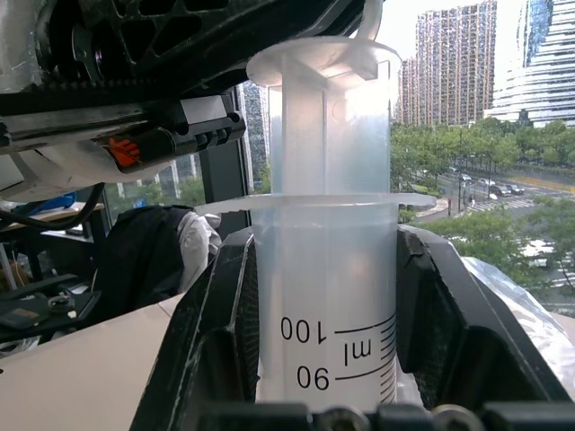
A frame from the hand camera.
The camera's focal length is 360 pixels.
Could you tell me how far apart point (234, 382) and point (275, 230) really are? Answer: 32 mm
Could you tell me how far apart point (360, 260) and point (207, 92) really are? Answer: 60 mm
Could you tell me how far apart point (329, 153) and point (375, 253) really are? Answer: 24 mm
